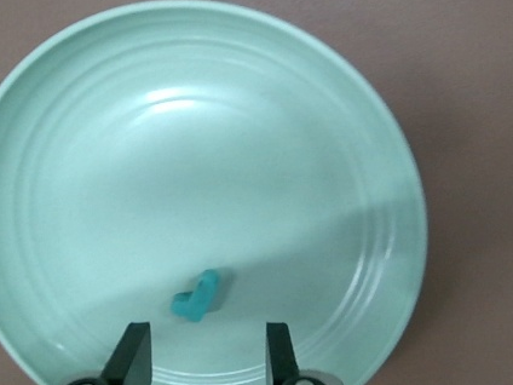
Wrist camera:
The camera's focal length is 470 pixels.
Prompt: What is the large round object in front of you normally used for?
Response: It is a plate, normally used for serving or eating food.

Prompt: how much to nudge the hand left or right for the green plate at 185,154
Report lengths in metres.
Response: Left 0.012 m

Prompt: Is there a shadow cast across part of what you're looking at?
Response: Yes, there is.

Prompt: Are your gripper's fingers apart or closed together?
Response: My gripper's fingers are apart, with a gap between them.

